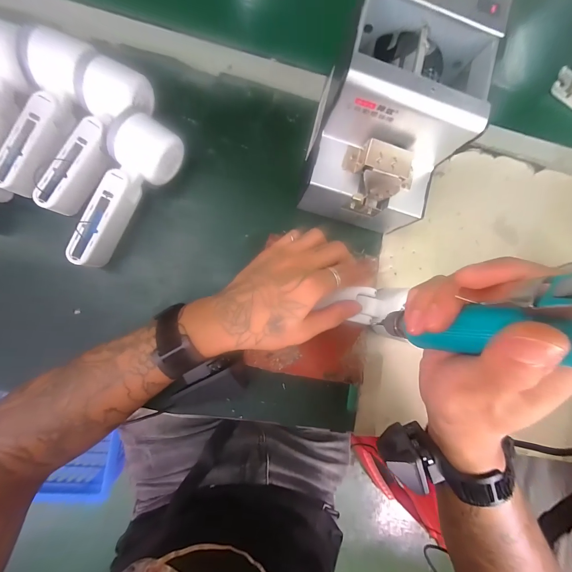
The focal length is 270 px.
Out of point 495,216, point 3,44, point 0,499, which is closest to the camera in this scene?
point 0,499

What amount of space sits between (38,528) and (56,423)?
48.5cm

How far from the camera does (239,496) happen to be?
0.403 meters

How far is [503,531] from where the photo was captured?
21.6 centimetres

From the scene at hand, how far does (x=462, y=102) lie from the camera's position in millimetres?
218

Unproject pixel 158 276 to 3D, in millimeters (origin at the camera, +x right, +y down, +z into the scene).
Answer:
(-149, -11, 320)

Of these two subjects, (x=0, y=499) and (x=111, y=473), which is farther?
(x=111, y=473)

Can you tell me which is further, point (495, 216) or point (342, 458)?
point (342, 458)

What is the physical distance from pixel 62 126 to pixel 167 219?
0.136 metres

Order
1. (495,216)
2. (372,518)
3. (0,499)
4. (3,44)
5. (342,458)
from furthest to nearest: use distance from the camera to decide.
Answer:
(372,518), (342,458), (495,216), (3,44), (0,499)

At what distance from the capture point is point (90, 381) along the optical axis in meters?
0.235

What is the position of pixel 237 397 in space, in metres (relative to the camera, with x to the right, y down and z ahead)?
(-0.056, 0.130, 0.322)

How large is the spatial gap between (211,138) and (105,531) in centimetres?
75.7

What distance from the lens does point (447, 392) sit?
0.167m

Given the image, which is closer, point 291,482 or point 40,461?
point 40,461

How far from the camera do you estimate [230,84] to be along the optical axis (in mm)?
337

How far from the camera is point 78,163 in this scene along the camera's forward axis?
0.273 metres

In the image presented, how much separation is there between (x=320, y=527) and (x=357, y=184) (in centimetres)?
47.8

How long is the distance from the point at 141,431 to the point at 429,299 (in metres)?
0.408

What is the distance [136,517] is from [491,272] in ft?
1.777

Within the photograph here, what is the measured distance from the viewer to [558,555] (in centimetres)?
39.5

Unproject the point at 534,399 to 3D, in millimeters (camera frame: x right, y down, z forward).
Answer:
(131, 60, 145)

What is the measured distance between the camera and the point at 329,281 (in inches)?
9.48
